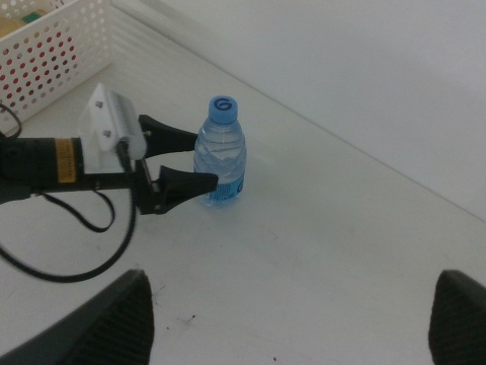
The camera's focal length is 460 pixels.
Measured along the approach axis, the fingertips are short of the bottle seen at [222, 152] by 40.9cm.
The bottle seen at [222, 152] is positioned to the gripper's left.
